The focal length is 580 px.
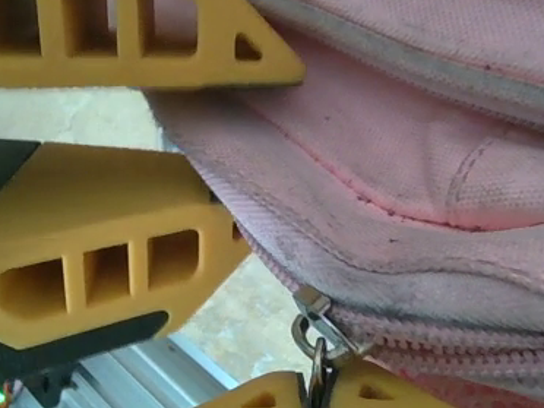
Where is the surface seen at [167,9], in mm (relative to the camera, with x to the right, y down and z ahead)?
(-17, -32, 95)

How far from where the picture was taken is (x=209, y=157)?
9.9 cm

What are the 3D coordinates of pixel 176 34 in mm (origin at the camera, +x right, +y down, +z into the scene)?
(-16, -29, 98)

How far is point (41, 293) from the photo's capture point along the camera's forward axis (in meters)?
0.10

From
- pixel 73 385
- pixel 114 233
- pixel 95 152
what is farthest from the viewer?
pixel 73 385

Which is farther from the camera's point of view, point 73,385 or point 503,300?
point 73,385

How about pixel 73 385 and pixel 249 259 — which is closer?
pixel 249 259

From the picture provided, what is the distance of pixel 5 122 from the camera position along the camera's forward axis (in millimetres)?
387

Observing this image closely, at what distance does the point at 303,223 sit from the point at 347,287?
1.2 cm

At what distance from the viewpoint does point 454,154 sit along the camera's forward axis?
92 millimetres

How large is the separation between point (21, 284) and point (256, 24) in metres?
0.06

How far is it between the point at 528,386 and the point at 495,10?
57 millimetres

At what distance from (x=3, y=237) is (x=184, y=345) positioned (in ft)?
0.69

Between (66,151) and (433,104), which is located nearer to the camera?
(433,104)

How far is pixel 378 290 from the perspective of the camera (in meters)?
0.08

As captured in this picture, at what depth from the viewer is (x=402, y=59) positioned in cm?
9.8

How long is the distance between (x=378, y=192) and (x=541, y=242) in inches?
1.10

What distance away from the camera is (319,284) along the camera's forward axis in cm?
8.3

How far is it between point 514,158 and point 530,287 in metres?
0.02

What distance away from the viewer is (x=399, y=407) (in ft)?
0.25

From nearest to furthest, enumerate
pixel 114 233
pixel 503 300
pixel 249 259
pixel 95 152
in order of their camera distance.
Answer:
pixel 503 300 → pixel 114 233 → pixel 95 152 → pixel 249 259

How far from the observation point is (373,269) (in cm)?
8.0

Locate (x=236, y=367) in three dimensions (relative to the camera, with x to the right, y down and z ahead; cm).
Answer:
(-1.6, 7.5, 26.8)
